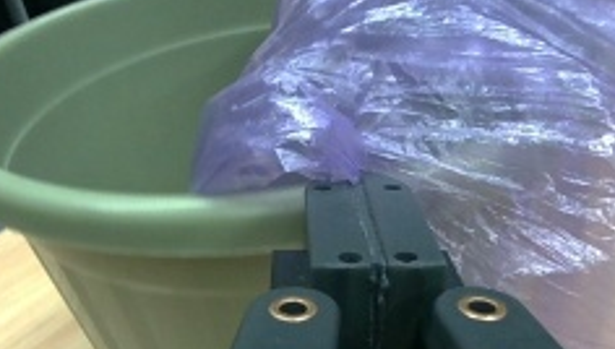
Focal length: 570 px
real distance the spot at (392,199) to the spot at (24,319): 35 cm
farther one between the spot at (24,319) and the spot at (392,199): the spot at (24,319)
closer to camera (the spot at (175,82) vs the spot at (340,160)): the spot at (340,160)
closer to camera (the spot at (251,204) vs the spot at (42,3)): the spot at (251,204)
